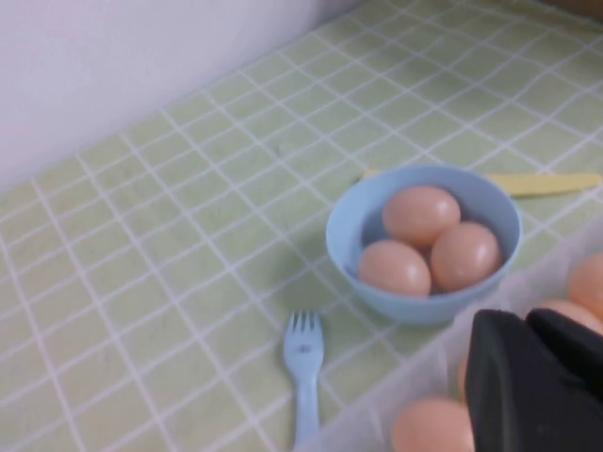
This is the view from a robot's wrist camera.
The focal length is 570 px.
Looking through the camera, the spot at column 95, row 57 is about 0.546 m away.
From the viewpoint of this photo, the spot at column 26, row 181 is 0.572 m away.
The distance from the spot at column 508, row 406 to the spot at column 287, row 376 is 0.285 m.
